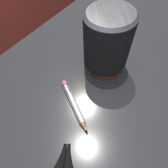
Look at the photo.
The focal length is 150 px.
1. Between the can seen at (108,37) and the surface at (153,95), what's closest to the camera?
The can seen at (108,37)
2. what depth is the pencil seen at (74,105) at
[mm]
236 millimeters
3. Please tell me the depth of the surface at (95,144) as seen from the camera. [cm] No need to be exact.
21 centimeters
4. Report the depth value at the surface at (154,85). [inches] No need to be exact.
10 inches
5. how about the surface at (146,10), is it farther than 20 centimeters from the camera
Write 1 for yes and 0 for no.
1
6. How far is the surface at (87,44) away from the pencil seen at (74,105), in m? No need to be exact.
0.09 meters
